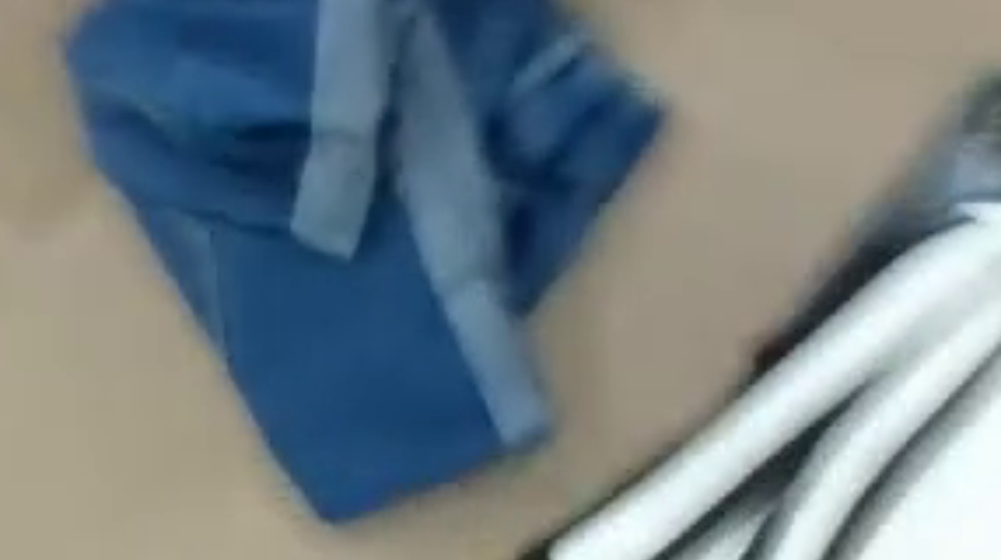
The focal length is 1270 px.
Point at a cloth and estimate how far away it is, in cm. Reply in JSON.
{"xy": [351, 117], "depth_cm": 45.7}
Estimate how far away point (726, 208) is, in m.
0.505
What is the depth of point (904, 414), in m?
0.323
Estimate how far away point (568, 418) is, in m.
0.508
